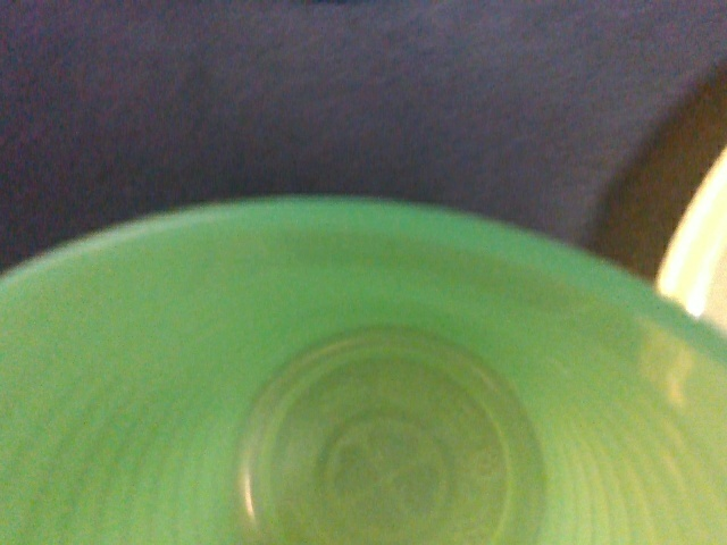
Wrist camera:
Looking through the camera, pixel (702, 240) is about 15.4 cm away.
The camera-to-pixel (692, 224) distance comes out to 15.3 cm.
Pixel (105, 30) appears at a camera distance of 17.0 cm.
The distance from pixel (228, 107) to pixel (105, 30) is 3.5 cm.
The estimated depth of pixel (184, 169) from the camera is 17.0 cm.
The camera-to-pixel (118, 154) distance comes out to 17.0 cm.
